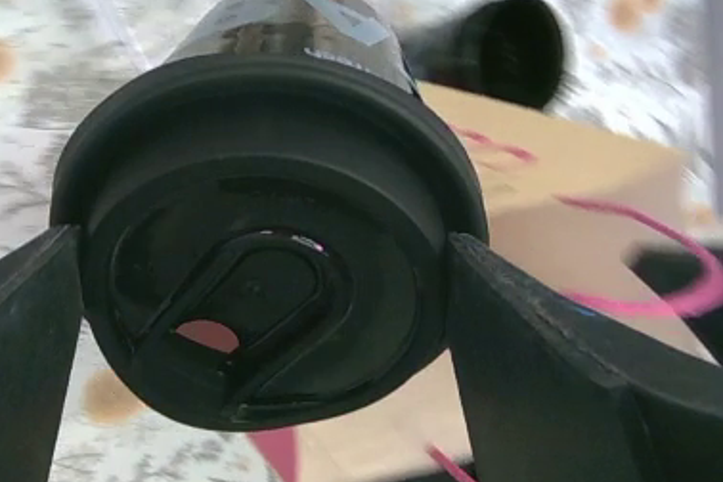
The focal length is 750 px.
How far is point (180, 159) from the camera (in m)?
0.128
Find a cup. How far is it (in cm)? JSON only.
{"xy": [268, 190], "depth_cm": 13.2}
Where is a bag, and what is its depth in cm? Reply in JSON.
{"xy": [553, 171], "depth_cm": 33.0}
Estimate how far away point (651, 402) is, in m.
0.068
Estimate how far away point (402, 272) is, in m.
0.139
